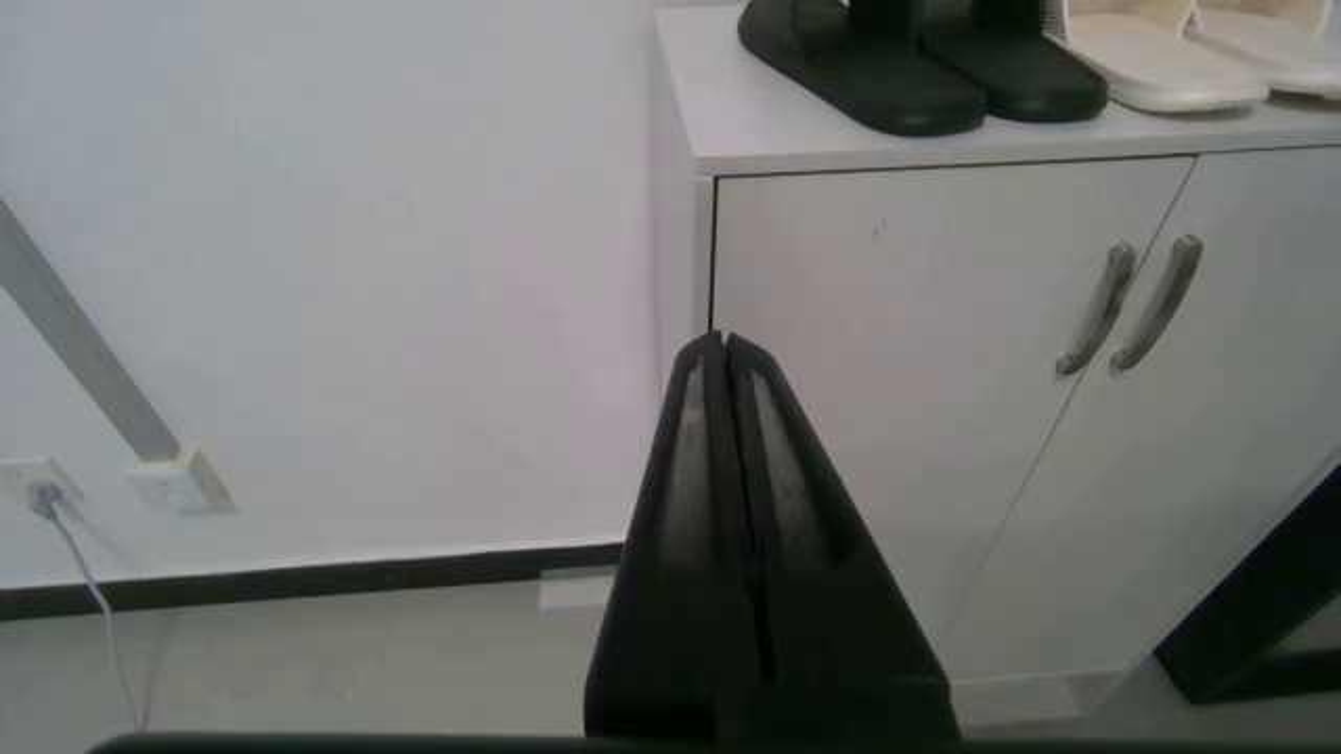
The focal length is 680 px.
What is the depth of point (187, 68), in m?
0.555
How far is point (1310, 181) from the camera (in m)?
0.391
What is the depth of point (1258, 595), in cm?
87.1
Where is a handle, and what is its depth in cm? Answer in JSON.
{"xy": [1119, 269], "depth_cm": 40.5}
